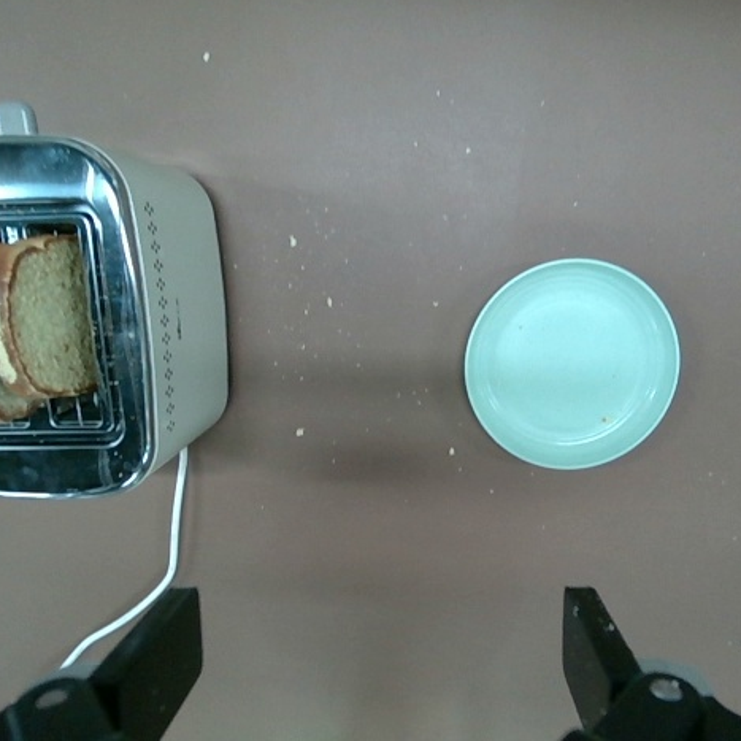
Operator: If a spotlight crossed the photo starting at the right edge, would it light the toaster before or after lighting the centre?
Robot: after
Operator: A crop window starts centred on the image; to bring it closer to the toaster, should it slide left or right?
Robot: left
